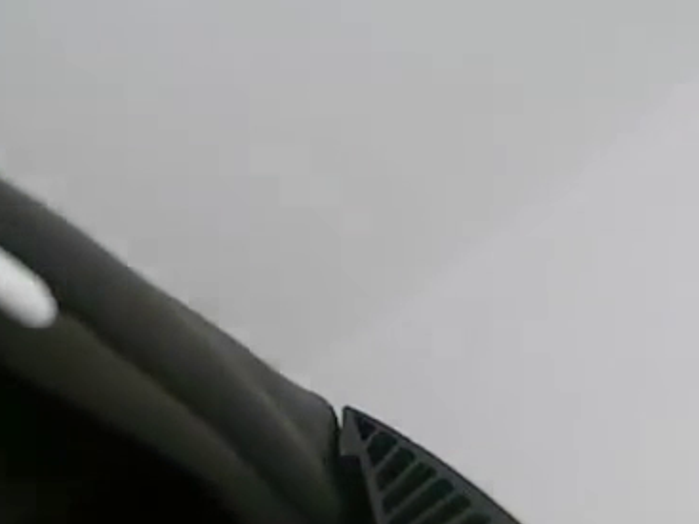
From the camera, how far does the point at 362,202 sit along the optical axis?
412mm

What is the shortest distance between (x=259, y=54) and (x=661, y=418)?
256 mm

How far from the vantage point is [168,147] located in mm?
405

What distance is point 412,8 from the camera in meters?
0.384

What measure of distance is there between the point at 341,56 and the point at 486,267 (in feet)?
0.398

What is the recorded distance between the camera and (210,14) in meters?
0.385

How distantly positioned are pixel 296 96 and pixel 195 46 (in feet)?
0.162

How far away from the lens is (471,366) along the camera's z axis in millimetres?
424

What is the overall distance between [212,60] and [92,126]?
0.209 feet

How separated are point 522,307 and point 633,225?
0.065m

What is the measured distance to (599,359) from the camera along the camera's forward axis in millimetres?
411

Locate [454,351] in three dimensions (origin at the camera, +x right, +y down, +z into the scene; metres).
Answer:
(0.052, 0.045, 0.424)

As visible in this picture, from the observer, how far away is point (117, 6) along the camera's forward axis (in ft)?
1.260

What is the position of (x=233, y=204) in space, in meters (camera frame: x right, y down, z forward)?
(-0.055, -0.027, 0.414)

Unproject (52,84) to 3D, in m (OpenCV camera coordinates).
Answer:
(-0.134, -0.080, 0.395)

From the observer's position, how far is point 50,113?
399 millimetres

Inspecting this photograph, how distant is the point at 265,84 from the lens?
396 millimetres
